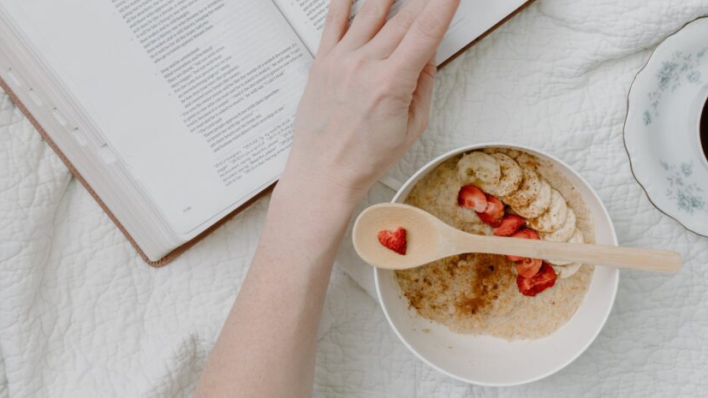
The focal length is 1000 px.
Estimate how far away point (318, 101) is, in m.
0.60
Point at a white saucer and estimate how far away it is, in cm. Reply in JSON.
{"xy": [675, 122], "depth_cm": 63.2}
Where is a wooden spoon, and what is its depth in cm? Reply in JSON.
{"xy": [458, 243], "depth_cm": 60.1}
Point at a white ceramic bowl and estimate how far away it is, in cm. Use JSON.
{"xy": [492, 349], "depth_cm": 64.5}
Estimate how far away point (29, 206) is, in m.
0.66
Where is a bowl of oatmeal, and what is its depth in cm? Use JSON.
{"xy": [496, 288], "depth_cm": 64.7}
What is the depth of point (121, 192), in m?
0.64
